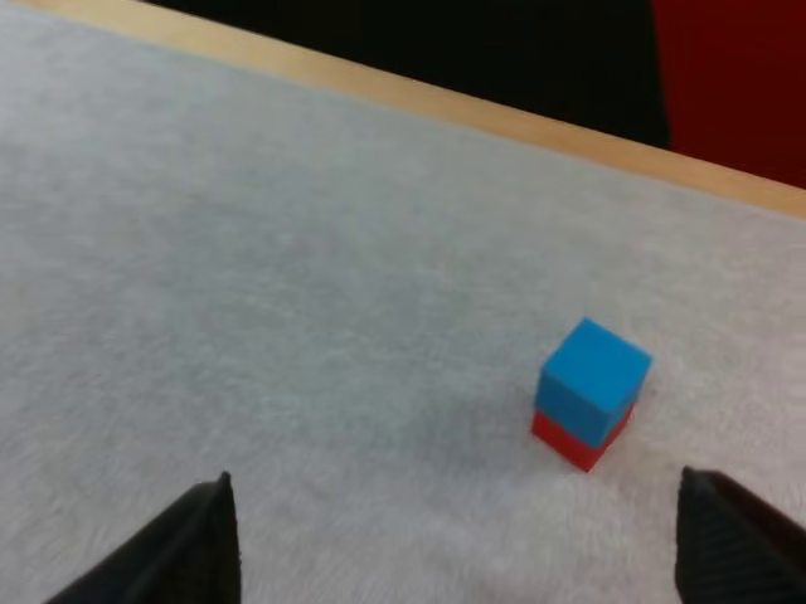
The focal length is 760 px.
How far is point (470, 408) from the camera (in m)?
0.44
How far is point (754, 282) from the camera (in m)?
0.49
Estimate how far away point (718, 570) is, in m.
0.10
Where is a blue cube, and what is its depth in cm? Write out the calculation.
Position in the image: (592, 380)
Endpoints: (559, 423), (621, 339)
Size in the image = √((621 - 559)² + (423 - 339)²) = 104 px
True size ≈ 5.3 cm
Distance from the camera = focal length · true size / size in the image = 760 · 5.3 / 104 = 38.7 cm
